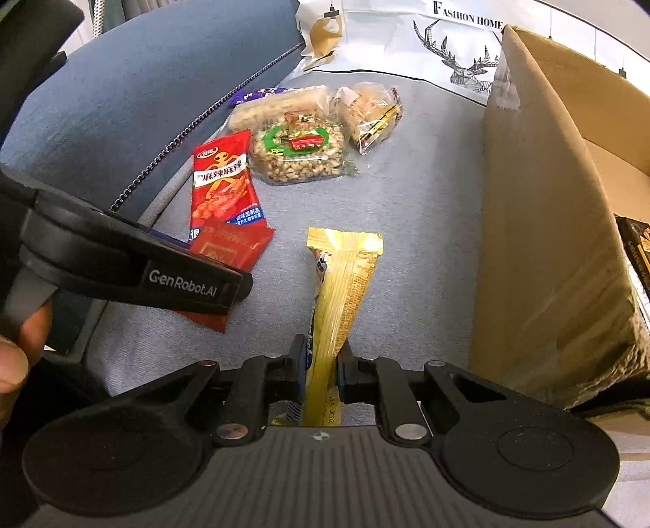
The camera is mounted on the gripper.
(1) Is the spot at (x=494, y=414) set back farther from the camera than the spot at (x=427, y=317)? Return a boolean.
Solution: false
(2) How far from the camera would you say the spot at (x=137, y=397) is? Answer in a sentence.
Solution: The estimated depth of the spot at (x=137, y=397) from the camera is 64 mm.
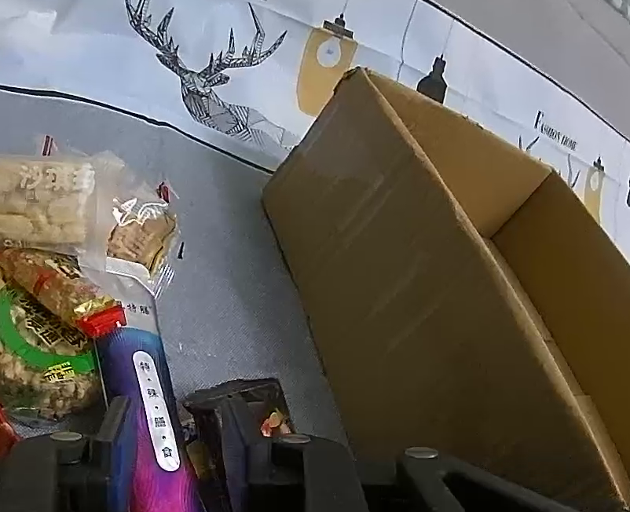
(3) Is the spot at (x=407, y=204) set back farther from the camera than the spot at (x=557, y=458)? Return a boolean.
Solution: true
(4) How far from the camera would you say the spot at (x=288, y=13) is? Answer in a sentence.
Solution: The estimated depth of the spot at (x=288, y=13) from the camera is 600 mm.
